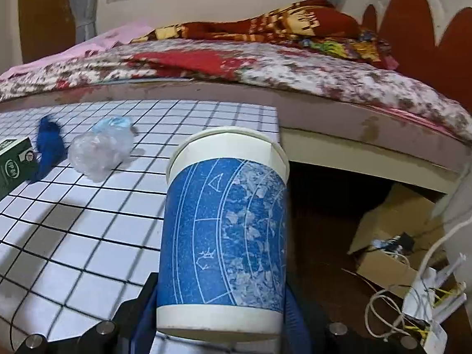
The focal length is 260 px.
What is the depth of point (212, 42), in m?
0.93
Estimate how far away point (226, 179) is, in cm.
10.0
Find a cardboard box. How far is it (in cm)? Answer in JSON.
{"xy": [404, 211], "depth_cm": 73.8}
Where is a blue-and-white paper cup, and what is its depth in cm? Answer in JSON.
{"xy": [222, 258], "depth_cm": 8.7}
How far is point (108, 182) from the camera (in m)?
0.30
